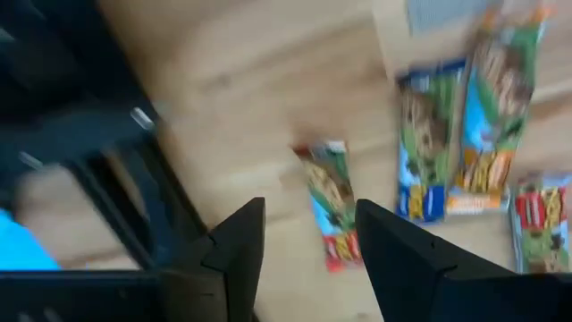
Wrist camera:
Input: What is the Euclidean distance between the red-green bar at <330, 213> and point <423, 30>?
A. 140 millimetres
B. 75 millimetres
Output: A.
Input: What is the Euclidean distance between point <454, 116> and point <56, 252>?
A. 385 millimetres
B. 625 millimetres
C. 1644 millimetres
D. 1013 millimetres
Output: A.
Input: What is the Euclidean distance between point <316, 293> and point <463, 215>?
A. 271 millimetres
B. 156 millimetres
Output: B.
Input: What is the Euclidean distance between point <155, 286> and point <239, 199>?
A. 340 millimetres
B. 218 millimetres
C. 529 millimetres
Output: B.
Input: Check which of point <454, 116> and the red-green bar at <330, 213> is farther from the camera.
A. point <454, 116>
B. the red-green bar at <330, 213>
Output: B.
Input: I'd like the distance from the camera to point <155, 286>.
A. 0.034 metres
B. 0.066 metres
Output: A.
